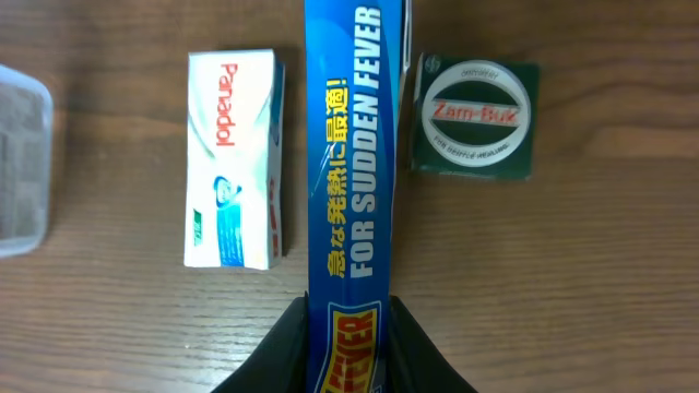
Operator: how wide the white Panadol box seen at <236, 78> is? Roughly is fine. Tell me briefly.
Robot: About 0.05 m, judging by the image.
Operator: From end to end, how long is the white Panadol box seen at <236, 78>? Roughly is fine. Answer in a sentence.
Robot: I make the white Panadol box seen at <236, 78> about 0.12 m.
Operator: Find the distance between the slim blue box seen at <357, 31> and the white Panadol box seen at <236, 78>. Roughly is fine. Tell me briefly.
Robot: Looks like 0.14 m.
